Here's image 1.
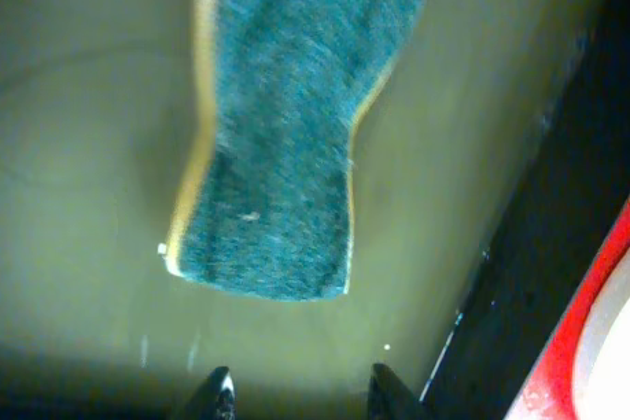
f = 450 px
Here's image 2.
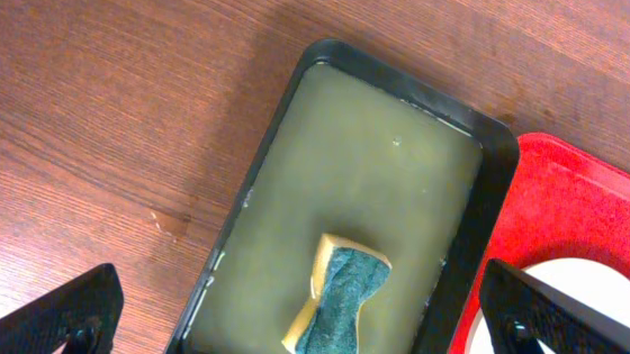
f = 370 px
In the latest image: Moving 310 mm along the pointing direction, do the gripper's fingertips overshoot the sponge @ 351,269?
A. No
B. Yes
B.
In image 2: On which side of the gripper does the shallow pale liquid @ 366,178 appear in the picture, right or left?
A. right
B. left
A.
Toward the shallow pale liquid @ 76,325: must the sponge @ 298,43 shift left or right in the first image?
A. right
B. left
B.
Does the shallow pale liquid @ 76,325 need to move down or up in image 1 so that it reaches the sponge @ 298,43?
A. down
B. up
B.
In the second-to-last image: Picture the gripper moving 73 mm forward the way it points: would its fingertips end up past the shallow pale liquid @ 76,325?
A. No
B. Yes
B.
